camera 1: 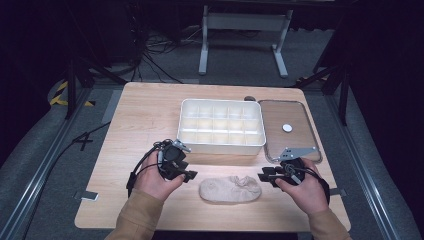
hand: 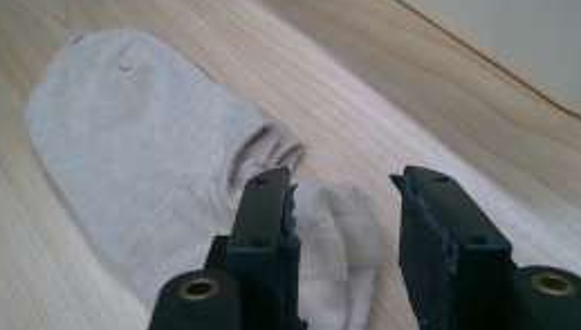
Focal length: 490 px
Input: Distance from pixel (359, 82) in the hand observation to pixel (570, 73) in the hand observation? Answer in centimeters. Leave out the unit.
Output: 8.1
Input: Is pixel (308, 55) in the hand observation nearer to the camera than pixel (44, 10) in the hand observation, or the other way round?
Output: pixel (308, 55) in the hand observation
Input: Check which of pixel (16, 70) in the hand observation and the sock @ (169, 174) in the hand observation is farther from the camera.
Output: pixel (16, 70) in the hand observation
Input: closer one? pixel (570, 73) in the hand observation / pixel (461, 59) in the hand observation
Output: pixel (570, 73) in the hand observation
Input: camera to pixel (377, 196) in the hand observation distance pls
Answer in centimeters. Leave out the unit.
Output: 18.5
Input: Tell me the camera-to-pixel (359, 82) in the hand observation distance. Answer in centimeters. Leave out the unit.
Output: 21.0
